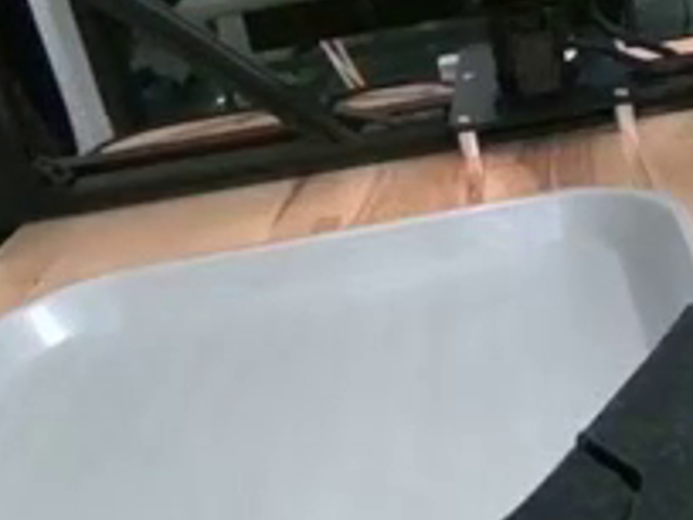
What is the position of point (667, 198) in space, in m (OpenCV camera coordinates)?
(0.163, -0.030, 0.548)

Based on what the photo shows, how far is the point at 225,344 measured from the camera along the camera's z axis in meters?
0.57

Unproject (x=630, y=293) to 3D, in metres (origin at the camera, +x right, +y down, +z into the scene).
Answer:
(0.133, 0.017, 0.512)

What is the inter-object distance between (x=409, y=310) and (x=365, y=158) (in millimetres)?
248

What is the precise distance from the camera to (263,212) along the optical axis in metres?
0.74

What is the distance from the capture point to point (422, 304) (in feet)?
1.83

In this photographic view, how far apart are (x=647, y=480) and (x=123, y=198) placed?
77.0 centimetres

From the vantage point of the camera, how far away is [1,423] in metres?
0.56

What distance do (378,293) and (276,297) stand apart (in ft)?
0.18

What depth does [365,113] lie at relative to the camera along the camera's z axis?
82.8 centimetres

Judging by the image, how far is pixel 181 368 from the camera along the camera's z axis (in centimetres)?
56.5

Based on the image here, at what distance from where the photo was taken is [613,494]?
0.218 feet

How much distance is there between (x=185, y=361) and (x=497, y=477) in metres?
0.20

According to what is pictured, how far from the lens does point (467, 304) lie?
54.5 centimetres

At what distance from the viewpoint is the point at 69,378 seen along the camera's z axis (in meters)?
0.58

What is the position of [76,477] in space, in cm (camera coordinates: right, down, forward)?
(-10.4, 8.7, 50.0)
